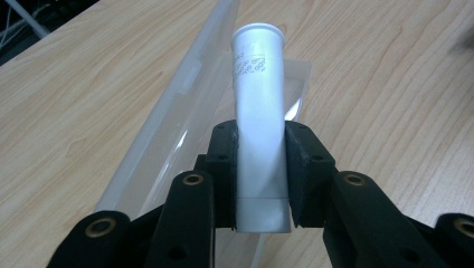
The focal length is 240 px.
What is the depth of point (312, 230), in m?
0.147
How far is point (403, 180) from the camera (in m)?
0.152
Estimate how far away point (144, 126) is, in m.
0.099
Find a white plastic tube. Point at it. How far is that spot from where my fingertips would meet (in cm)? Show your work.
Where the fingertips would meet: at (257, 150), depth: about 11.4 cm
White plastic tube: at (258, 38), depth: about 10.5 cm
Ahead = object depth - fingertip depth = 10.5 - 11.4 = -0.9 cm
Right of the fingertips: about 0.0 cm
Down from the fingertips: about -4.9 cm
Distance = sqrt(ahead^2 + right^2 + down^2) = sqrt((-0.9)^2 + 0.0^2 + (-4.9)^2) = 5.0 cm
